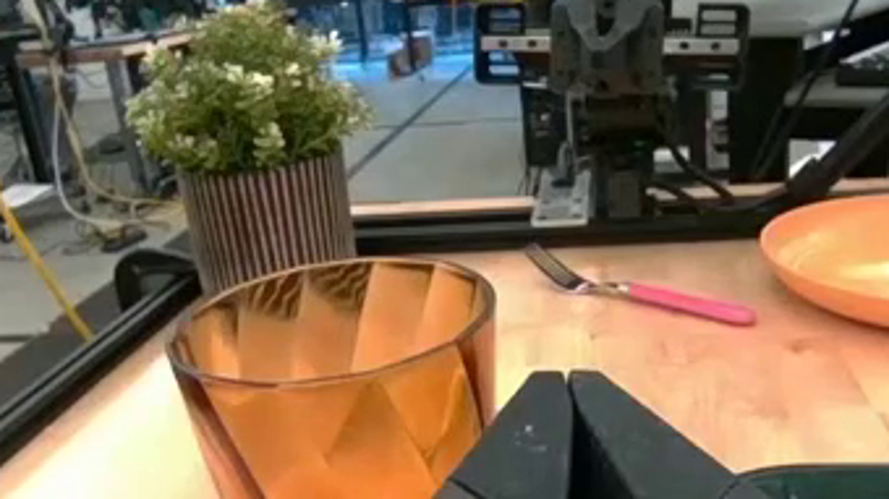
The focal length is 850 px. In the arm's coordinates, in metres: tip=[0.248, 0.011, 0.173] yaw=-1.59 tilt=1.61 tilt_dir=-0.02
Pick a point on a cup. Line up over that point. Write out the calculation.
Cup: pixel (375, 434)
Where the gripper would land: below the picture
Gap right in the picture ≈ -0.043 m
Gap up in the picture ≈ 0.082 m
Picture right, in the arm's axes = (cos(yaw), sin(yaw)) = (cos(-1.59), sin(-1.59)) = (-0.019, -1.000)
Picture up, in the arm's axes = (-sin(yaw), cos(yaw)) = (1.000, -0.019)
Move = gap right × picture right + gap up × picture up = -0.043 × (-0.019, -1.000) + 0.082 × (1.000, -0.019) = (0.083, 0.041) m
Target = tip + move = (0.248, 0.011) + (0.083, 0.041) = (0.331, 0.052) m
Length of the move = √(0.083² + 0.041²) = 0.093 m
Lined up before moving (within 0.02 m)? 0.093 ≥ 0.02, so no
